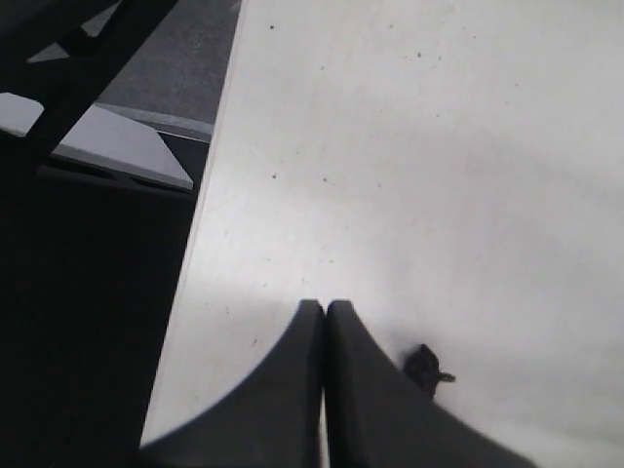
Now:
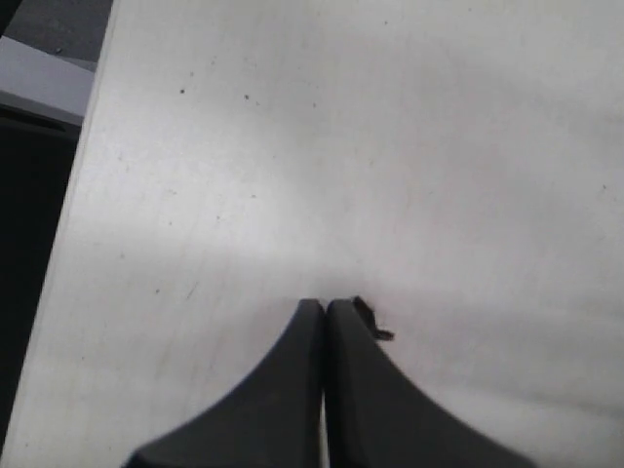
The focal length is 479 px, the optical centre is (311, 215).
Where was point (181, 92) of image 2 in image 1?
[273, 177]
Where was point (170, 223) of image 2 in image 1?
[265, 285]
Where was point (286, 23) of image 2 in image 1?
[355, 118]
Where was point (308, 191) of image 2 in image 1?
[376, 256]
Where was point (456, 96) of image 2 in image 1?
[497, 174]
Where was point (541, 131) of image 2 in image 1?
[570, 202]
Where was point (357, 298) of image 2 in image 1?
[423, 346]
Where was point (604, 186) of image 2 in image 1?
out of view
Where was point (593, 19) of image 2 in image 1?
[611, 106]
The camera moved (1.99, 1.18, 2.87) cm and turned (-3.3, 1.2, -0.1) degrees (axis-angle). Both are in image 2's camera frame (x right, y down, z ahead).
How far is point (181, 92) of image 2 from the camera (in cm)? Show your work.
In image 1: (273, 177)
Lens distortion: small
With the camera's turn undone = (273, 177) rotated by (3.3, -1.2, 0.1) degrees = (263, 149)
Disparity in x = 263 - 181 = 82 px
Pixels from centre = 263 - 311 = -48 px
Depth = (focal length · move right - pixels from centre · move ahead) / disparity = (479 · 1.99 - (-48) · 2.87) / 82 = (953.21 - (-137.76)) / 82 = 1090.97 / 82 = 13.3 cm
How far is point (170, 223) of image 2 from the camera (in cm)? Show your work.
In image 1: (265, 285)
Lens distortion: small
With the camera's turn undone = (265, 285) rotated by (3.3, -1.2, 0.1) degrees = (255, 257)
Disparity in x = 255 - 170 = 85 px
Pixels from centre = 255 - 311 = -56 px
Depth = (focal length · move right - pixels from centre · move ahead) / disparity = (479 · 1.99 - (-56) · 2.87) / 85 = (953.21 - (-160.72)) / 85 = 1113.93 / 85 = 13.1 cm
